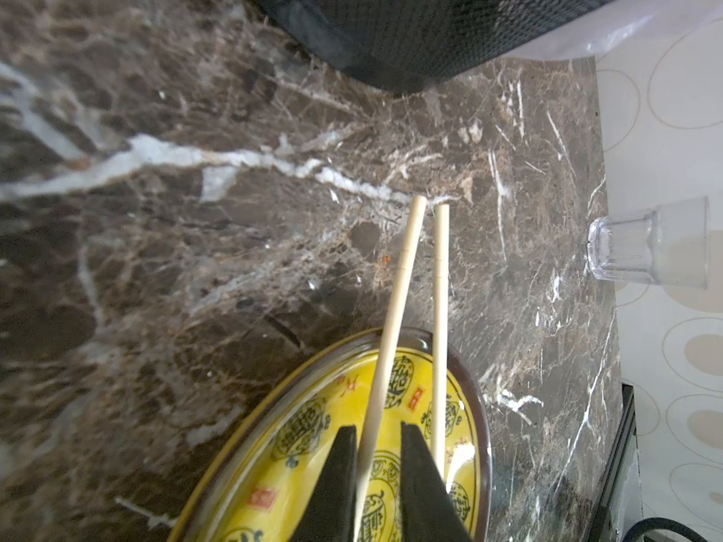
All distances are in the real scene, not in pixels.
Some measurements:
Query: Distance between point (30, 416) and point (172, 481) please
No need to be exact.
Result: They're about 4 centimetres apart.
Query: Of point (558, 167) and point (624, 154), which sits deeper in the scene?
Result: Looks like point (624, 154).
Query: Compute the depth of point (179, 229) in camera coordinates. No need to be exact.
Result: Point (179, 229) sits about 9 centimetres away.
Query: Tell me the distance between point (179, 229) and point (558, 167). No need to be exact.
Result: 31 centimetres or so.
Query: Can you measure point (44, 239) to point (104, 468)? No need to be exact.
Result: Around 5 centimetres.
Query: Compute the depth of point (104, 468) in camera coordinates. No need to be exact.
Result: 8 centimetres from the camera.
